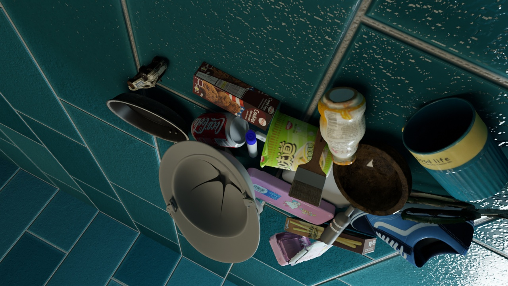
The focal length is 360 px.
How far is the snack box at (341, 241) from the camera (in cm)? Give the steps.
Edges: (284, 223), (374, 247)
Real size: about 21.7 cm
Size in the image = sqrt((374 - 284)^2 + (247 - 223)^2) = 93 px
Depth = focal length * real size / size in the image = 360 * 21.7 / 93 = 84.0 cm
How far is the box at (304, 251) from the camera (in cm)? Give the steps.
Edges: (278, 263), (331, 245)
Real size: about 13.8 cm
Size in the image = sqrt((331 - 278)^2 + (263 - 245)^2) = 56 px
Depth = focal length * real size / size in the image = 360 * 13.8 / 56 = 88.7 cm
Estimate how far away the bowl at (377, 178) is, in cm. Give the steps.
Edges: (334, 178), (411, 178)
Real size: about 12.0 cm
Size in the image = 411 - 334 = 77 px
Depth = focal length * real size / size in the image = 360 * 12.0 / 77 = 56.1 cm
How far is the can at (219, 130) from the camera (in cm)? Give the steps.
Edges: (191, 125), (249, 129)
Real size: about 11.0 cm
Size in the image = sqrt((249 - 191)^2 + (129 - 125)^2) = 58 px
Depth = focal length * real size / size in the image = 360 * 11.0 / 58 = 68.3 cm
